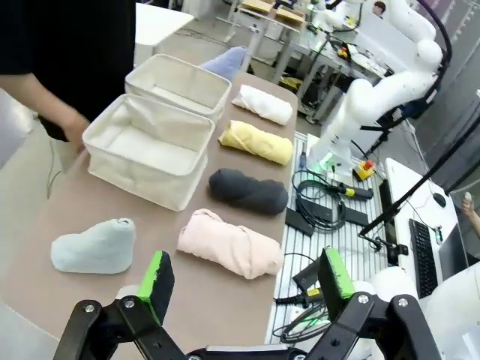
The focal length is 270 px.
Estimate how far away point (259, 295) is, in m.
0.59
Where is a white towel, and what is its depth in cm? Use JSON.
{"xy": [260, 103], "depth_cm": 94.7}
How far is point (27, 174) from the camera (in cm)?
139.7
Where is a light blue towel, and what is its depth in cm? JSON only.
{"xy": [226, 65], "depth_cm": 94.0}
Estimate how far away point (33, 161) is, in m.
1.46
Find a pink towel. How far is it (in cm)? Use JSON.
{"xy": [247, 253], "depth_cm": 57.6}
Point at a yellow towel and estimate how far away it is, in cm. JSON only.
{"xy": [241, 135], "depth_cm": 79.7}
